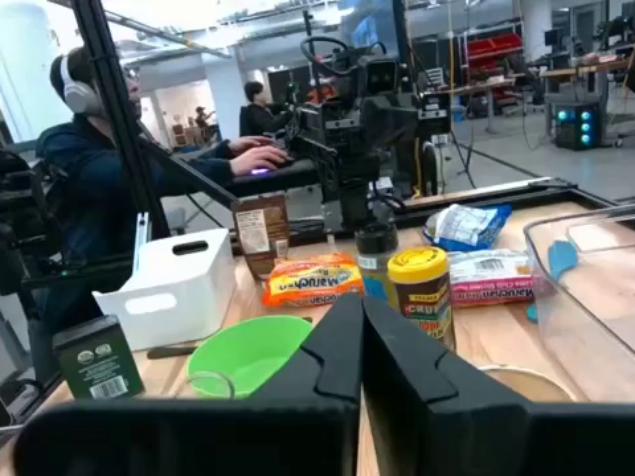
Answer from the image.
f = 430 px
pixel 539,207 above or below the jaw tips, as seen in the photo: Above
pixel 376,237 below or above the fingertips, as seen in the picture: Above
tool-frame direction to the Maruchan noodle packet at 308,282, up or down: Down
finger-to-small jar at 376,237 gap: 0.33 metres
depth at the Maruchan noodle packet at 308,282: 0.55 metres
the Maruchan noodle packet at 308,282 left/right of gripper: Left
